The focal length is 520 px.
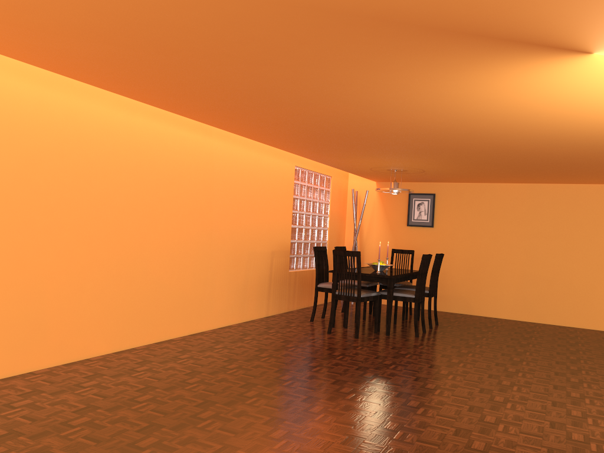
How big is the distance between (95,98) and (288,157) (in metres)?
2.73

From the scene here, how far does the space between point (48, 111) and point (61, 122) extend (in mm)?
107

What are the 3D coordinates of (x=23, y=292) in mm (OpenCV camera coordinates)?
(-1662, 397, 3126)

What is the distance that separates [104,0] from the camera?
1.81 m

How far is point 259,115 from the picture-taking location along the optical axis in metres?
3.52

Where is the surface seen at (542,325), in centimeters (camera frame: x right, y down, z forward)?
(288, 118, 626)

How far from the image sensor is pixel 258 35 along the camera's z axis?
80.8 inches

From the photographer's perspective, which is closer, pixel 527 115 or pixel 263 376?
pixel 527 115

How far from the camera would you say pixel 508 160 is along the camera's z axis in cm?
481

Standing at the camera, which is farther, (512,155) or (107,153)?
(512,155)

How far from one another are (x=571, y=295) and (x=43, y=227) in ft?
18.9

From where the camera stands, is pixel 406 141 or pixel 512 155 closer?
pixel 406 141

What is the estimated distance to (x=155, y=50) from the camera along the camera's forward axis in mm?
2308

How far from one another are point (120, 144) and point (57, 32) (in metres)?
1.63

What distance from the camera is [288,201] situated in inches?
237

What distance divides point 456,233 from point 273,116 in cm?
413

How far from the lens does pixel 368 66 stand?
92.7 inches

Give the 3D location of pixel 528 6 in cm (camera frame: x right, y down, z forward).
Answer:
(72, -70, 167)

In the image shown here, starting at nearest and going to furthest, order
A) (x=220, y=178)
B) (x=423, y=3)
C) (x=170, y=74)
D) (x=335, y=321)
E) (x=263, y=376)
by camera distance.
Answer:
1. (x=423, y=3)
2. (x=170, y=74)
3. (x=263, y=376)
4. (x=220, y=178)
5. (x=335, y=321)

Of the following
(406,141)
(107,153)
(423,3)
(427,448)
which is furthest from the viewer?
(406,141)

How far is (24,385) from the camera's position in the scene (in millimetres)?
2934

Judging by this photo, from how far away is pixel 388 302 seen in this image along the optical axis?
198 inches

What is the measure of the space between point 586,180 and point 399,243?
2.41 metres
